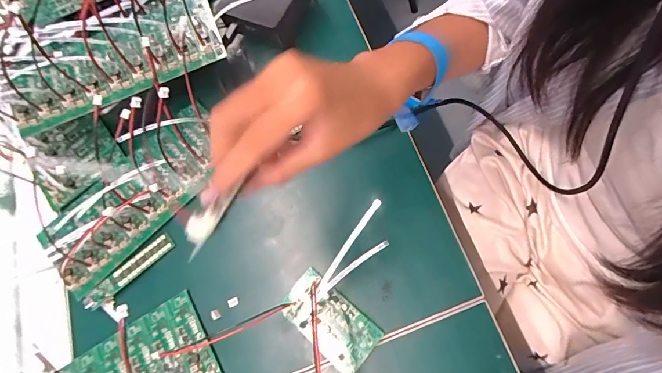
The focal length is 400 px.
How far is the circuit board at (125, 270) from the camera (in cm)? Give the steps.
Edge pixels: (87, 309), (170, 237)
Actual size ~ 10.0 cm
Apparent size = sqrt((170 - 87)**2 + (309 - 237)**2) = 110 px
Distance from the camera = focal length * actual size / apparent size = 400 * 10.0 / 110 = 36.4 cm
